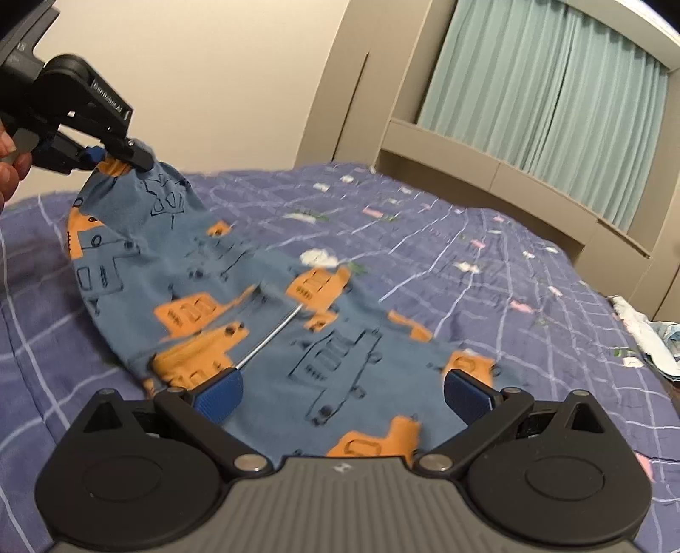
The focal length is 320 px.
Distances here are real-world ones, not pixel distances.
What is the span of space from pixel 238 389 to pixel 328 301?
166 mm

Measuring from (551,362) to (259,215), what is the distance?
41.9 cm

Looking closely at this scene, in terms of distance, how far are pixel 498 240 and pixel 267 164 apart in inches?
59.70

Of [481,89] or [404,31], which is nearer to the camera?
[404,31]

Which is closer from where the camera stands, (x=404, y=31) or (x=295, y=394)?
(x=295, y=394)

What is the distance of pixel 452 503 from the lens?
0.044m

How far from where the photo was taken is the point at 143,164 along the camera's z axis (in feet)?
0.738

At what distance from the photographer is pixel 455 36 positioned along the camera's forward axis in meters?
1.656

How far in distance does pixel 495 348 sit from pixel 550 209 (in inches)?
66.44

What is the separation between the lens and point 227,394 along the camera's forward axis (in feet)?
0.365

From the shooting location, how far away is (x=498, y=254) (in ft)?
2.187

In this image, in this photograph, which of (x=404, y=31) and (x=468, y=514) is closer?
(x=468, y=514)

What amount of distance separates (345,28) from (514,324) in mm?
2201

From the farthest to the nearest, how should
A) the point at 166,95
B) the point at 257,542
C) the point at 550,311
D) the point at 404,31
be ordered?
1. the point at 404,31
2. the point at 166,95
3. the point at 550,311
4. the point at 257,542

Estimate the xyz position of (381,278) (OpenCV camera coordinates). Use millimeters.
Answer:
(43, -19, 364)

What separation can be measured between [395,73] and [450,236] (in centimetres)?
150.0

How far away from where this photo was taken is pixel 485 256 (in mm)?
639

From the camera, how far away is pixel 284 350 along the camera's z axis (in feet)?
0.644

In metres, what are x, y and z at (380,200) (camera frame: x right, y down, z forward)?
(0.094, -0.248, 0.798)

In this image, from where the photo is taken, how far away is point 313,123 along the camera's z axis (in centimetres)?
190.1

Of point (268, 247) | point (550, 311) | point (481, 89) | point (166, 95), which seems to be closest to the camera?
point (268, 247)

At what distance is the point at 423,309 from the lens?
336mm

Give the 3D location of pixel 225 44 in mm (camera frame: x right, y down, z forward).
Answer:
(-561, -1188, 1057)
